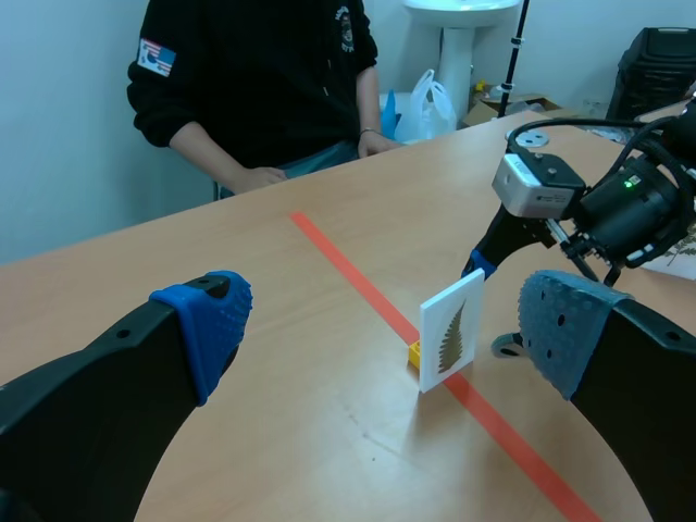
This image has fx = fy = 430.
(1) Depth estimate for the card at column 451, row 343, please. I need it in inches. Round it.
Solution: Somewhere near 14 inches.
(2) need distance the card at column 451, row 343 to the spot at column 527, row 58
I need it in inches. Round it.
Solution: It comes to 100 inches.
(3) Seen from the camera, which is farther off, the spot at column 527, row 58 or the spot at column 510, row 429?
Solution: the spot at column 527, row 58
